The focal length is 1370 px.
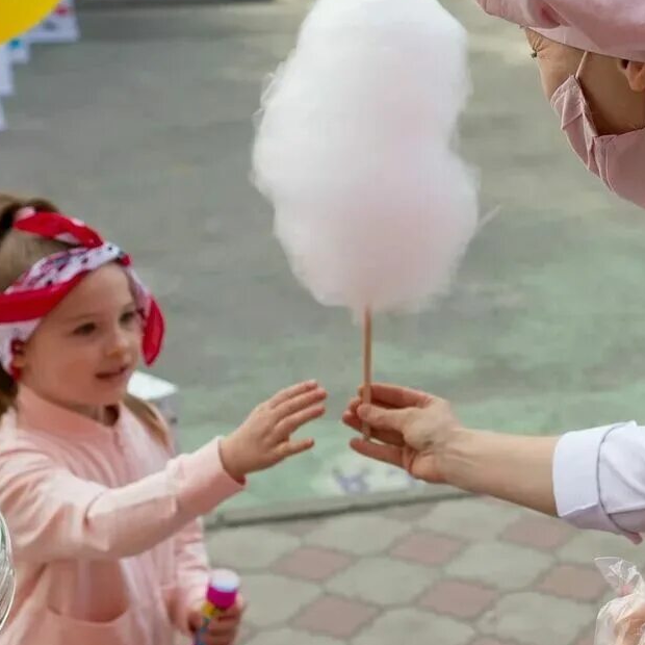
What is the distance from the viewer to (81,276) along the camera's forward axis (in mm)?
2205

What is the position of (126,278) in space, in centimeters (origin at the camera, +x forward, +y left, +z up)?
(227, 32, 7)

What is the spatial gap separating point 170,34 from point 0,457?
986cm

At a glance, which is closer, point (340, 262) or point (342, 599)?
point (340, 262)

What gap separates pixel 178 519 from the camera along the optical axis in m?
2.03

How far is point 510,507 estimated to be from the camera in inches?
158

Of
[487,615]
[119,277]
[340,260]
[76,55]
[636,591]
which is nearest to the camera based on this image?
[636,591]

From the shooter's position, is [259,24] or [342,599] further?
[259,24]

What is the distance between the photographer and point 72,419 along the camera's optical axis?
223 centimetres

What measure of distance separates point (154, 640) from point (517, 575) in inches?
63.5

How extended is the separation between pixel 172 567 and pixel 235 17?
10212mm

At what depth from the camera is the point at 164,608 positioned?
231 centimetres

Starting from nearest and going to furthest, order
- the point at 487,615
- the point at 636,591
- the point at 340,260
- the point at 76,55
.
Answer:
the point at 636,591 → the point at 340,260 → the point at 487,615 → the point at 76,55

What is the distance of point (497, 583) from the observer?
3.61 m

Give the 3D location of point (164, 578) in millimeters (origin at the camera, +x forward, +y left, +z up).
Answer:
(2364, 270, -440)

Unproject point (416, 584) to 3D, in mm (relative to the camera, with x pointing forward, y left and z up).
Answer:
(3635, -251, -699)

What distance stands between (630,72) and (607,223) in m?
5.50

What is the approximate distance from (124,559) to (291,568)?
165 centimetres

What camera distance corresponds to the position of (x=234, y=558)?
3801 millimetres

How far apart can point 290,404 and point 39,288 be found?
0.49m

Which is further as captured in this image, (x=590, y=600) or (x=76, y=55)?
(x=76, y=55)

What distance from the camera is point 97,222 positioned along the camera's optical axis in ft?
22.1

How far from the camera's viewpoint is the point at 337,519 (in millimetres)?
4009
